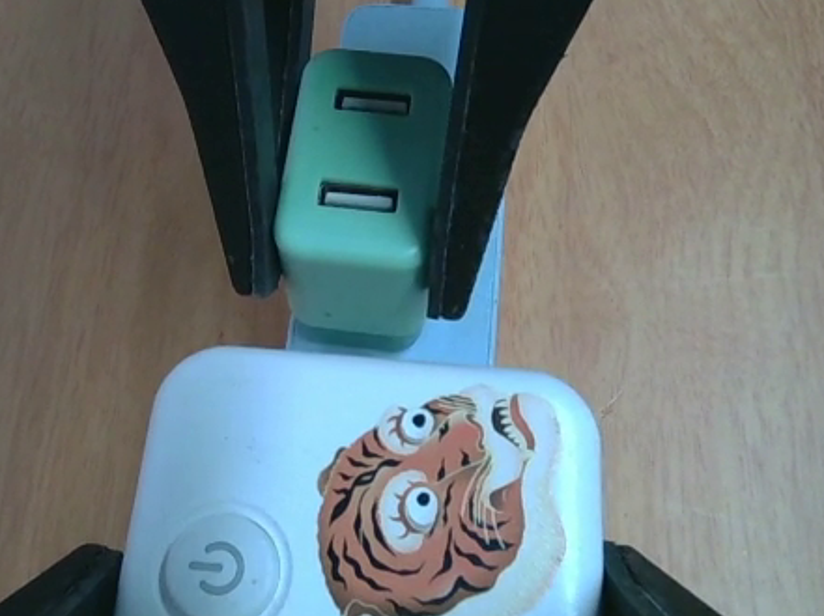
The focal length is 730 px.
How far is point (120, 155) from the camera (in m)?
0.207
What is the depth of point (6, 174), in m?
0.207
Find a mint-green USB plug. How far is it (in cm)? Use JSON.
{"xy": [369, 124], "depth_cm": 10.9}
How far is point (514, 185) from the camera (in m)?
0.197
